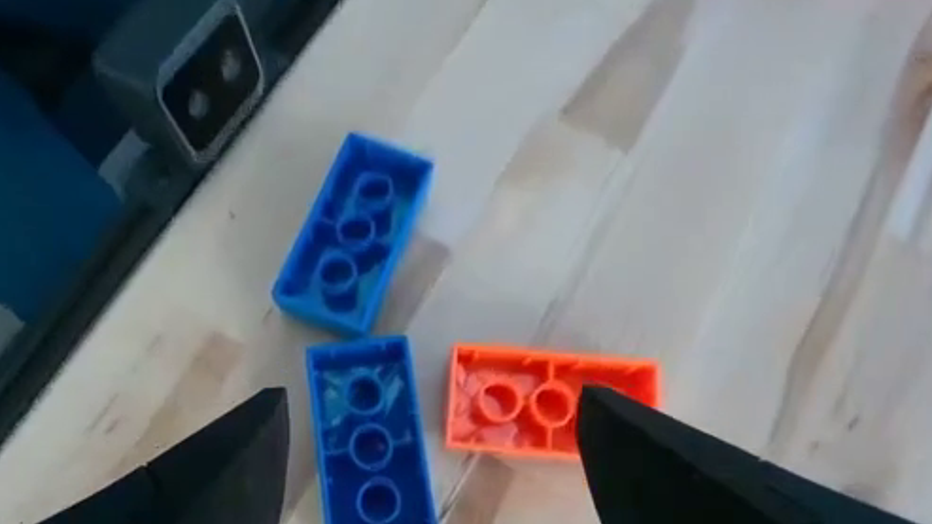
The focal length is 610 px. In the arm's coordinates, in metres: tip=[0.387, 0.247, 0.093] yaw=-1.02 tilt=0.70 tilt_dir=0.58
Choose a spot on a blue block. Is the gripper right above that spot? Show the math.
Blue block: at (380, 521)
Going straight down, the gripper lands at: (423, 454)
Gap right in the picture: about -0.013 m
Gap up in the picture: about -0.019 m
Picture right, in the arm's axes = (cos(yaw), sin(yaw)) = (cos(-1.02), sin(-1.02)) = (0.523, -0.852)
Picture up, in the arm's axes = (-sin(yaw), cos(yaw)) = (0.852, 0.523)
Move = gap right * picture right + gap up * picture up = -0.013 * (0.523, -0.852) + (-0.019) * (0.852, 0.523) = (-0.023, 0.001) m
New position = tip + move = (0.387, 0.247) + (-0.023, 0.001) = (0.364, 0.248) m
Length of the move = sqrt((-0.023)^2 + 0.001^2) = 0.023 m
Lined up (within 0.02 m)? 0.023 >= 0.02, so no
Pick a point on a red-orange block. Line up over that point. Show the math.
Red-orange block: at (515, 386)
Going straight down, the gripper lands at: (423, 454)
Gap right in the picture: about 0.028 m
Gap up in the picture: about 0.020 m
Picture right, in the arm's axes = (cos(yaw), sin(yaw)) = (cos(-1.02), sin(-1.02)) = (0.523, -0.852)
Picture up, in the arm's axes = (-sin(yaw), cos(yaw)) = (0.852, 0.523)
Move = gap right * picture right + gap up * picture up = 0.028 * (0.523, -0.852) + 0.020 * (0.852, 0.523) = (0.032, -0.013) m
New position = tip + move = (0.387, 0.247) + (0.032, -0.013) = (0.419, 0.234) m
Length of the move = sqrt(0.032^2 + (-0.013)^2) = 0.035 m
Lined up before moving (within 0.02 m)? 0.035 >= 0.02, so no
